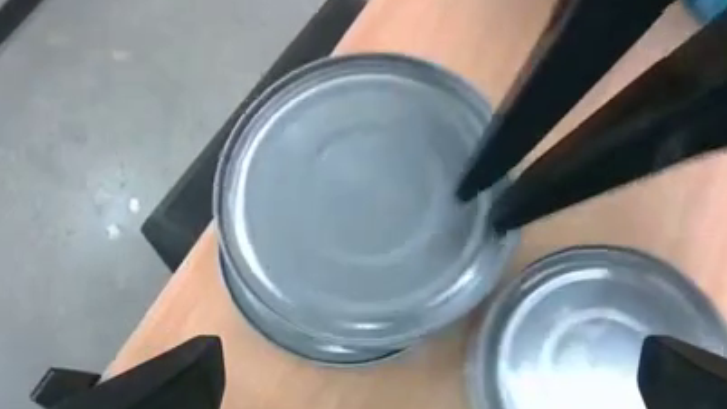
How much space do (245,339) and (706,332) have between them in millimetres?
153

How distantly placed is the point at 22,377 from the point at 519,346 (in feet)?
4.140

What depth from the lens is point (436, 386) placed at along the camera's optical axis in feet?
0.677

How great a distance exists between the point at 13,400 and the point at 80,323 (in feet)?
0.633

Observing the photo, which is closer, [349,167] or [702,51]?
[702,51]

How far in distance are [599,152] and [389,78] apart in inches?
3.13

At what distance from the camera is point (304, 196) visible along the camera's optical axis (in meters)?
0.163

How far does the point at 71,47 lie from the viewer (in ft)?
4.653

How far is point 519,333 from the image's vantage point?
0.172 metres

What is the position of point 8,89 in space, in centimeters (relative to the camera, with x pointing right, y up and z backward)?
(-81.5, 26.0, -139.0)

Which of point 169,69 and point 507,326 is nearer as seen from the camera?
point 507,326

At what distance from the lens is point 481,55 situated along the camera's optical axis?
10.11 inches

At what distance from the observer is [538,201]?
4.54 inches

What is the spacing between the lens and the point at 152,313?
0.217 metres

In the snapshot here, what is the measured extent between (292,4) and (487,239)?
54.92 inches

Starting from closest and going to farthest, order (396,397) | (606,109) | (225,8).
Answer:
(606,109) → (396,397) → (225,8)

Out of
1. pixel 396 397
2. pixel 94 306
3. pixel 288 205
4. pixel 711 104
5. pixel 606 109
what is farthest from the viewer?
pixel 94 306

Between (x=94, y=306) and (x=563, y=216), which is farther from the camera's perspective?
(x=94, y=306)

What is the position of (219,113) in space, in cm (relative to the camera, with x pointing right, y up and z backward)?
(-32.2, 20.2, -135.0)

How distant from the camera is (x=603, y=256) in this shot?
0.588ft

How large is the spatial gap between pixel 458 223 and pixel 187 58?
135.8 centimetres

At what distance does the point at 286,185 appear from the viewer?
0.539 feet

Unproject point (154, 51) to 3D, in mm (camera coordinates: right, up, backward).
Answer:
(-484, 351, -1409)
